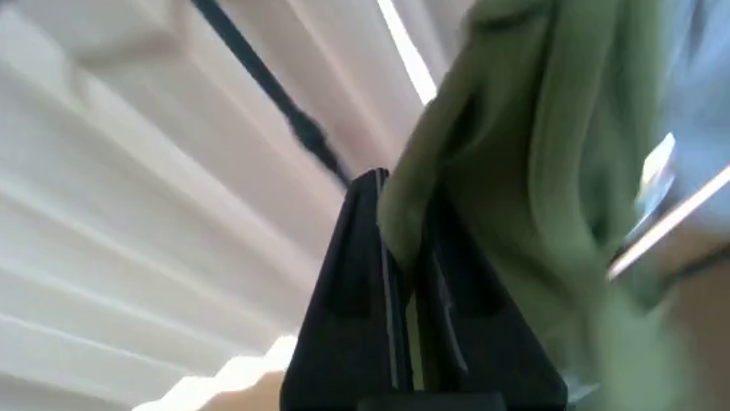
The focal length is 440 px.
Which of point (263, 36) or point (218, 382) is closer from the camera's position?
point (263, 36)

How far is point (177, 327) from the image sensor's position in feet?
3.76

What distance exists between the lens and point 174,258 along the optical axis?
940 millimetres

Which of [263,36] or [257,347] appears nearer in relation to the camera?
[263,36]

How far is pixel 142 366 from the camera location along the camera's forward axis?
1.26m

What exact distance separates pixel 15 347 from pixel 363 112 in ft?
3.27

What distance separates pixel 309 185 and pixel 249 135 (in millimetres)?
195

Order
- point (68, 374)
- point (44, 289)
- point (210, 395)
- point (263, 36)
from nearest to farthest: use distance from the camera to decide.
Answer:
point (263, 36)
point (44, 289)
point (68, 374)
point (210, 395)

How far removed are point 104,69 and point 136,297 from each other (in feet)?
1.97

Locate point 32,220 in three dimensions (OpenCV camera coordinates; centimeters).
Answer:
(-59.1, 2.6, 76.0)

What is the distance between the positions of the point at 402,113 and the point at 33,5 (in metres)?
0.56

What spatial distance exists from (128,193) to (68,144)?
132mm

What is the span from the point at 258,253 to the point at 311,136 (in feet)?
1.74

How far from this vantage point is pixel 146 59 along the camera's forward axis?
24.46 inches

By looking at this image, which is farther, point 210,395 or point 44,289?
point 210,395

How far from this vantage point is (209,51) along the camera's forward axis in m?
0.66

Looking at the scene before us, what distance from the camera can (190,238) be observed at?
2.988 ft

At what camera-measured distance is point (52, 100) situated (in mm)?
628

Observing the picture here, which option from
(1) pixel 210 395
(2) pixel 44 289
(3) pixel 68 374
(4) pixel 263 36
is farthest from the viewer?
(1) pixel 210 395

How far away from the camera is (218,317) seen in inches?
45.76

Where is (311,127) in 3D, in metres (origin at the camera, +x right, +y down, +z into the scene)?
(-0.068, -0.099, 0.548)

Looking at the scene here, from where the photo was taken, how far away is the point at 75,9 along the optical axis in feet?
1.77

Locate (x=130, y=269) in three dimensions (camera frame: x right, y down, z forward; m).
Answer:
(-0.505, 0.138, 0.926)
